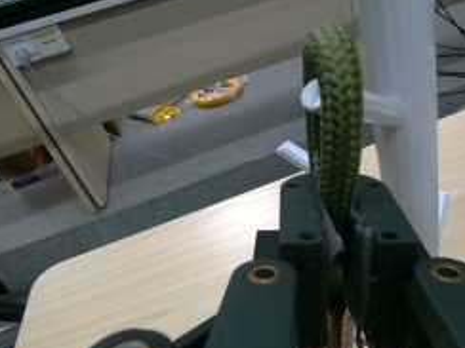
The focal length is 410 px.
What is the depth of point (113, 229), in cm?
148.9
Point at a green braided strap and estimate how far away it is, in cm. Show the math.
Location: (332, 122)
Opposite edges: (332, 25), (332, 221)
Apparent size = 221 - 25 = 196 px
True size: about 4.1 cm
Depth = focal length * true size / apparent size = 410 * 4.1 / 196 = 8.6 cm
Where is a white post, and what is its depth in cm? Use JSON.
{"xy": [399, 94], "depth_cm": 11.6}
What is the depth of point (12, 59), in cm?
124.1
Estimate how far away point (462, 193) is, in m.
0.36
